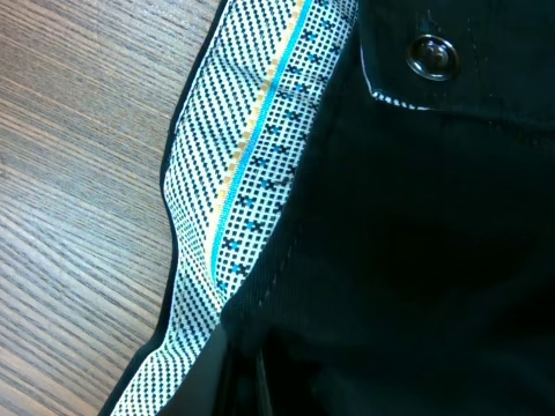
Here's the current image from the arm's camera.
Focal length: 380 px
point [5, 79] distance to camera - 15 cm
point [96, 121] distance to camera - 15 cm
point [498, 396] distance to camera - 17 cm
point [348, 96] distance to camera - 14 cm
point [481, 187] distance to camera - 15 cm
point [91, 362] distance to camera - 18 cm
